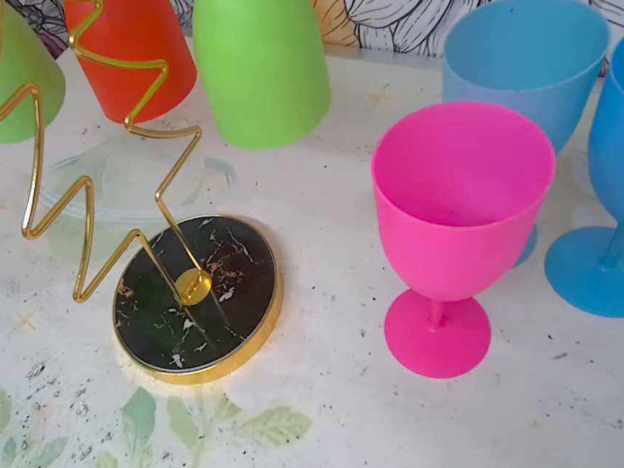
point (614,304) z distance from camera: 15.0 inches.
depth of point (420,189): 12.4 inches.
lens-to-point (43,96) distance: 10.0 inches.
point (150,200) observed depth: 20.6 inches.
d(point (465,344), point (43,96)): 12.6 inches.
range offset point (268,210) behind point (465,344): 4.3 inches.
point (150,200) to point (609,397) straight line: 17.0 inches.
